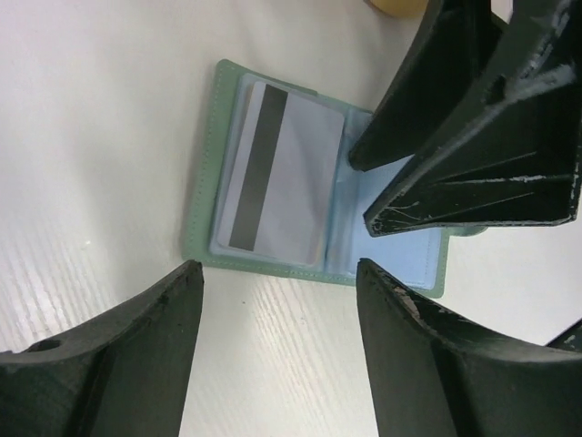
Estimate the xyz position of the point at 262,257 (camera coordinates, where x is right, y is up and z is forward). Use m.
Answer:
(-0.015, -0.020, 0.198)

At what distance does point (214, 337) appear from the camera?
19.4cm

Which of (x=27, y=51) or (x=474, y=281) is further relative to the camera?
(x=474, y=281)

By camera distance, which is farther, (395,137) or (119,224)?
(395,137)

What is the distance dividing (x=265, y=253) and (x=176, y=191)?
0.053m

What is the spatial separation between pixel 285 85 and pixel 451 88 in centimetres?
8.7

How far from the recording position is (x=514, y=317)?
0.267 metres

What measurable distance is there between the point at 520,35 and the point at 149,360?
0.136 meters

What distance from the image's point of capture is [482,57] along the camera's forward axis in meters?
0.178

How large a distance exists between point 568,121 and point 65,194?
0.659 feet

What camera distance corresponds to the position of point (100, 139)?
18.2 centimetres

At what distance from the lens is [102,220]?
18.0 cm

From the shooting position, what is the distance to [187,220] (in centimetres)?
18.9

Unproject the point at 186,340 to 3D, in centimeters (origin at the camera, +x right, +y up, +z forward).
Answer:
(-3.3, -3.9, 12.3)

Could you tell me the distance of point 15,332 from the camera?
0.539 ft

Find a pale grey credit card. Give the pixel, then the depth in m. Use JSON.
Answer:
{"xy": [293, 187], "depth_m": 0.207}

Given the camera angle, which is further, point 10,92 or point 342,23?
point 342,23

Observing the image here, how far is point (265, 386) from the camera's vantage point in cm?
20.2
